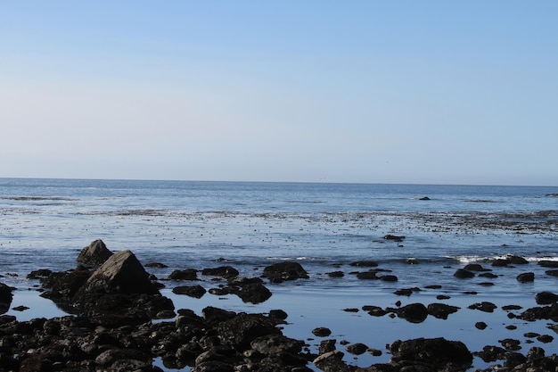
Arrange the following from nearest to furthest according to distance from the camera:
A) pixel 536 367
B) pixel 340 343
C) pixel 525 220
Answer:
1. pixel 536 367
2. pixel 340 343
3. pixel 525 220

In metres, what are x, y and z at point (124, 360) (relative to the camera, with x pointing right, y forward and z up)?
(-4.01, 16.48, -4.53)

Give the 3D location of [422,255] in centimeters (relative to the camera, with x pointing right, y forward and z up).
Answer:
(971, 4291, -469)

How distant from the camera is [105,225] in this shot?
6272cm

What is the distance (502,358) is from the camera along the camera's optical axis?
1781cm

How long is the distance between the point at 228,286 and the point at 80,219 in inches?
1731

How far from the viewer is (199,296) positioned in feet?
89.9

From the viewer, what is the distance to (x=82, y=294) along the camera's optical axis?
26.3 m

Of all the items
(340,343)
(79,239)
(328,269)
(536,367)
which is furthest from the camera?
(79,239)

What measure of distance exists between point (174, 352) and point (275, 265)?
15.9 metres

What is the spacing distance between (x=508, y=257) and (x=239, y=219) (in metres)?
38.6

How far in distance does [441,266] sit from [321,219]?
1498 inches

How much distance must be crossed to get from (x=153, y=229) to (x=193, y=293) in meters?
31.5

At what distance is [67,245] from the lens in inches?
1789

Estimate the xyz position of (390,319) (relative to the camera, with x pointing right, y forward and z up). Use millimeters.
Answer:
(4026, 22906, -4813)

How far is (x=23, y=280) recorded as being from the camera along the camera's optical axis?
31.3m

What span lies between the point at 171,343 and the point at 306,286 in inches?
488

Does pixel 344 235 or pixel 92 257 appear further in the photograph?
pixel 344 235

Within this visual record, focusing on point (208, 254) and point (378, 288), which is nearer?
point (378, 288)

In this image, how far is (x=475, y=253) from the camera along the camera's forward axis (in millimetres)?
44438

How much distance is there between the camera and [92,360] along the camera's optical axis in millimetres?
17109

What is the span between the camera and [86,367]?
1680cm

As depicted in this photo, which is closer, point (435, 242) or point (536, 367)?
point (536, 367)
